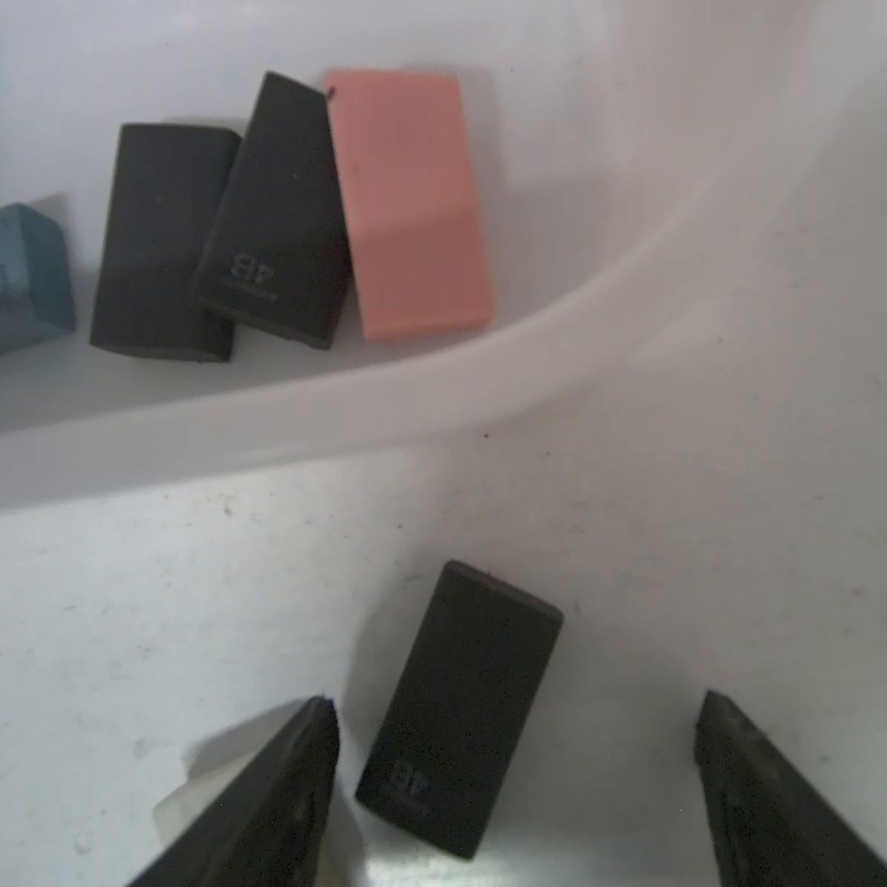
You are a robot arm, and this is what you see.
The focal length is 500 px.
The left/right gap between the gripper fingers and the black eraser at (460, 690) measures 1.0 cm to the left.
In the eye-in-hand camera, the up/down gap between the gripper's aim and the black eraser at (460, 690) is 0.6 cm up.
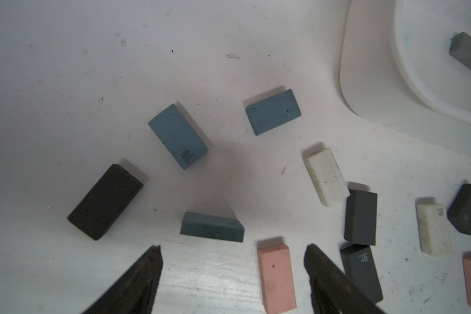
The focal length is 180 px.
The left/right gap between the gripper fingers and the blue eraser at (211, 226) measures 1.3 cm to the left.
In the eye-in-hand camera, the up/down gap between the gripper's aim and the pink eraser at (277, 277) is 5.8 cm down.
